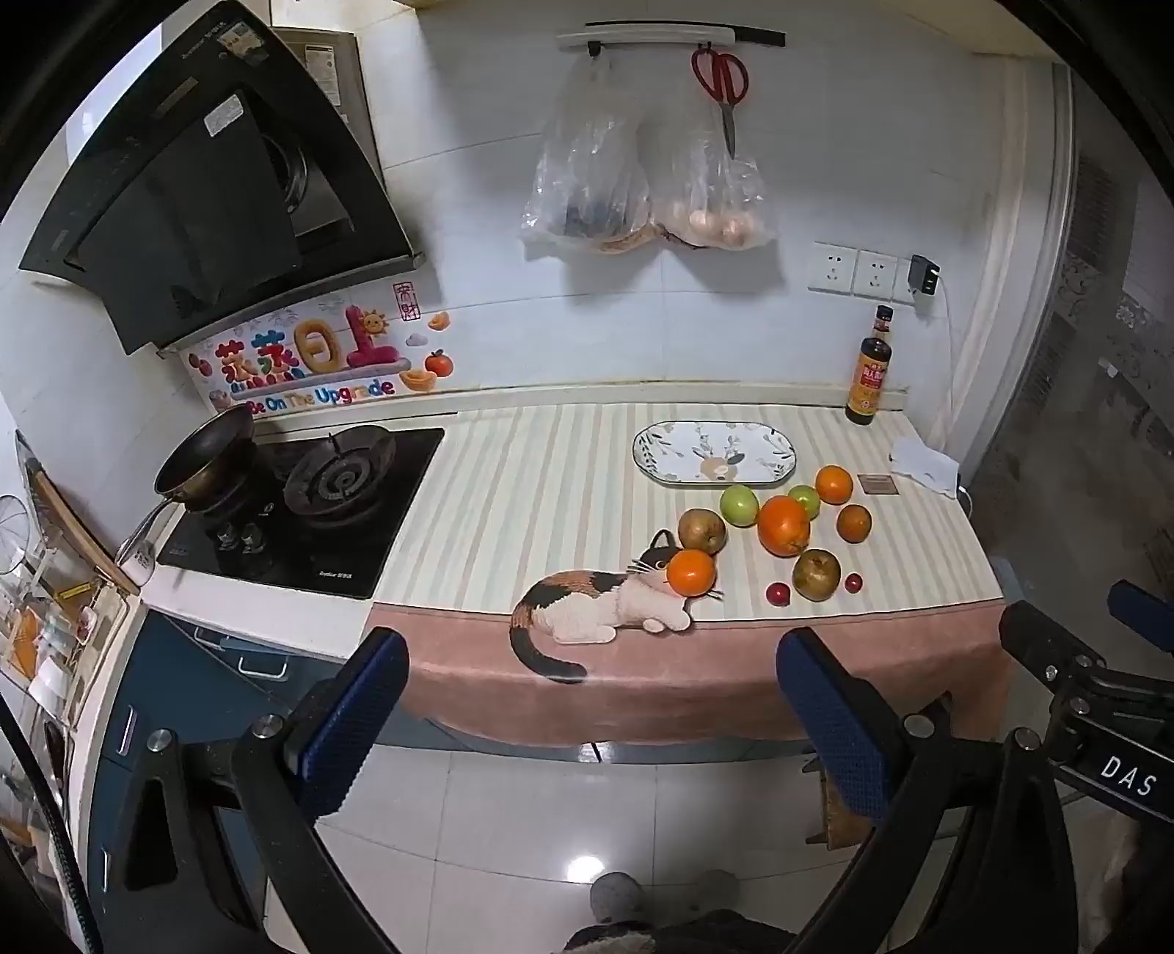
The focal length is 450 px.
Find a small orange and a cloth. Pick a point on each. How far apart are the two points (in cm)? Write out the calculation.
Small orange: pixel (690, 571), depth ≈ 54.7 cm
Cloth: pixel (919, 461), depth ≈ 66.7 cm
Offset in the image plane ≈ 50.3 cm
Depth offset = 66.7 - 54.7 = 12.0 cm
Straight-line distance = √(offset in the image plane² + depth offset²) = √(50.3² + 12.0²) = 51.7 cm
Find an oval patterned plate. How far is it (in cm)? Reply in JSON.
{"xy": [674, 452], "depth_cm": 75.0}
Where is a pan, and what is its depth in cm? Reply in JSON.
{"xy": [213, 439], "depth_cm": 80.9}
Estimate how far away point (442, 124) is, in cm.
49.2
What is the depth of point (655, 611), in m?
0.555
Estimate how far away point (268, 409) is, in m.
0.937
